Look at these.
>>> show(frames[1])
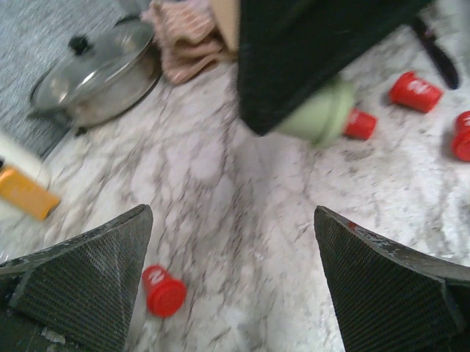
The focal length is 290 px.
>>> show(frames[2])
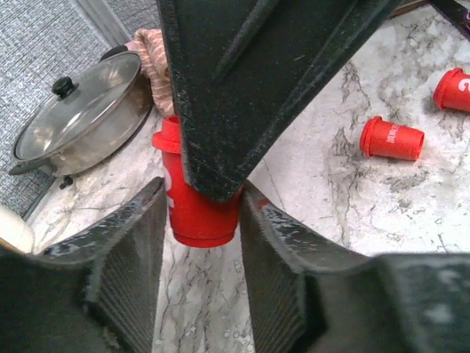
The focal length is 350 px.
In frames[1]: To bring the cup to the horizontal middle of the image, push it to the left.
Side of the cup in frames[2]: right.
